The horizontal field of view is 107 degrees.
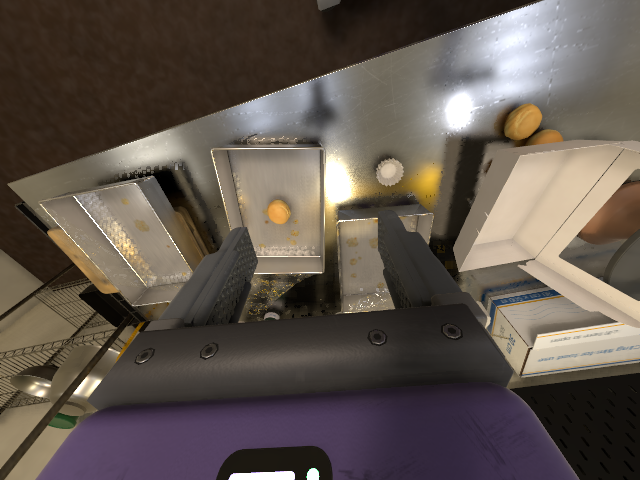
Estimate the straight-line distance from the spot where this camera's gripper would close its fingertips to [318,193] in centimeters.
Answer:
31.5

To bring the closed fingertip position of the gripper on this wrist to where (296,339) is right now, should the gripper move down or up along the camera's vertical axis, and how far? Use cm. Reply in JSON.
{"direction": "down", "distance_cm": 2.7}

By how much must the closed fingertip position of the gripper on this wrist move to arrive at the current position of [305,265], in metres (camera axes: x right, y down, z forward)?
(-0.028, 0.057, 0.363)

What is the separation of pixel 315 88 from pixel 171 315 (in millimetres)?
382

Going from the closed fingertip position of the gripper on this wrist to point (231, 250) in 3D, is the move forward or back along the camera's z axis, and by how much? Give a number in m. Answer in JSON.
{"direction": "back", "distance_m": 0.028}

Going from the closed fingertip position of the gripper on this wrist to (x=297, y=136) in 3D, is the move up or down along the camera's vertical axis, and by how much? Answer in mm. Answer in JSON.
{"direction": "up", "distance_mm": 174}

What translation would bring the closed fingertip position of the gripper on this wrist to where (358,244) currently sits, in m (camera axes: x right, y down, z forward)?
(0.088, 0.011, 0.368)

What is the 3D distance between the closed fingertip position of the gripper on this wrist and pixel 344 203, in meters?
0.327

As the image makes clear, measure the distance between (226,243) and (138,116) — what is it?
1.396 m

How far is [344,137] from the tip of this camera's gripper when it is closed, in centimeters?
30.6

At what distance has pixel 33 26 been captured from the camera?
940mm

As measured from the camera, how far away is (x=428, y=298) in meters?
0.080

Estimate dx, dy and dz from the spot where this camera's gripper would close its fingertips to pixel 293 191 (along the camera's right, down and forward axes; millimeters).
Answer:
(-47, -91, 300)

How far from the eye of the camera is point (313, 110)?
1.246 ft

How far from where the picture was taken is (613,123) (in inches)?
15.37

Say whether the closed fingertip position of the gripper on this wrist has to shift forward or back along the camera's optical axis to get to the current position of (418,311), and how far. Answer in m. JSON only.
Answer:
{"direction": "back", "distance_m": 0.090}

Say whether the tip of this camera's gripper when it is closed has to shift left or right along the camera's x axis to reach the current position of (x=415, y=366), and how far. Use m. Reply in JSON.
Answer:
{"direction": "right", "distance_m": 0.024}

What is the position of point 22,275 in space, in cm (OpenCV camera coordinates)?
(-201.4, 24.0, 160.6)

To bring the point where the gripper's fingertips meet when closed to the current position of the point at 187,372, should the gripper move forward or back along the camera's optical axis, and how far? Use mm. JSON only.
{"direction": "back", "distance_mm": 96}

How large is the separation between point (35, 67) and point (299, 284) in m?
1.500
